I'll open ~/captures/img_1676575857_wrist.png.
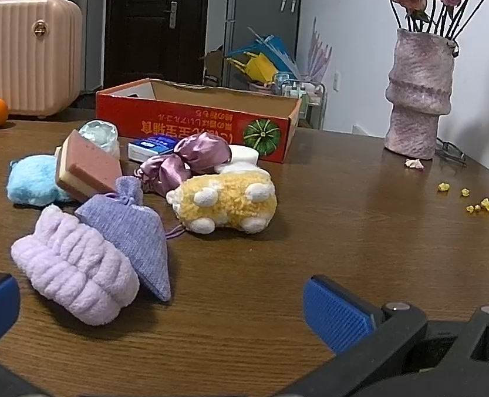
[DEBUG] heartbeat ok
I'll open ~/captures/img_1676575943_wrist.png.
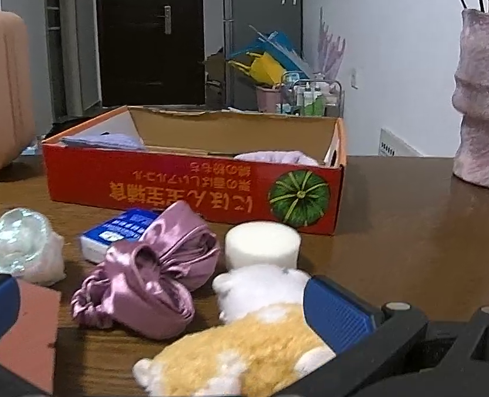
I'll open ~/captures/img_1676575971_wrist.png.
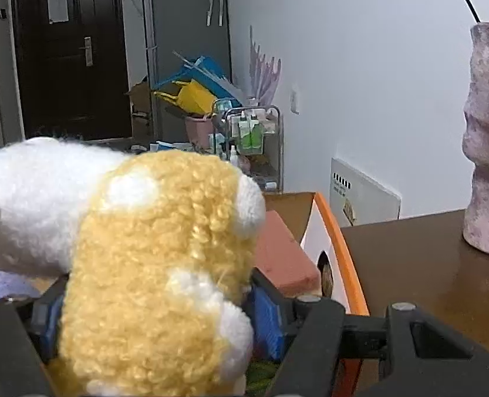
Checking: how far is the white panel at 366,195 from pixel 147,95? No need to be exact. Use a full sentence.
As the crow flies, the white panel at 366,195 to pixel 147,95 is 322cm.
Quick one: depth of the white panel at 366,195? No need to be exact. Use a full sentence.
The white panel at 366,195 sits 123cm from the camera.
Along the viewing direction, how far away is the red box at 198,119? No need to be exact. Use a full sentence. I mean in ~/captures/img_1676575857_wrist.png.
The red box at 198,119 appears at a camera distance of 68cm.
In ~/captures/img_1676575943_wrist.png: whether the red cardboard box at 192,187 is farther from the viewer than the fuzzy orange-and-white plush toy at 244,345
Yes.
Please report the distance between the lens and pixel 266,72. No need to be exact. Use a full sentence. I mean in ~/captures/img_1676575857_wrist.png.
The estimated depth of pixel 266,72 from the camera is 282cm.
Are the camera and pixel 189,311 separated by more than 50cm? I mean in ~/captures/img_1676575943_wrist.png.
No.
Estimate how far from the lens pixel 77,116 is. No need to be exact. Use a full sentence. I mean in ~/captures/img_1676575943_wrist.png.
The distance from the camera to pixel 77,116 comes out to 402cm.
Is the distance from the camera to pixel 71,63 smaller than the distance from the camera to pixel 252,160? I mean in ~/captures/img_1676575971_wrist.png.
No.
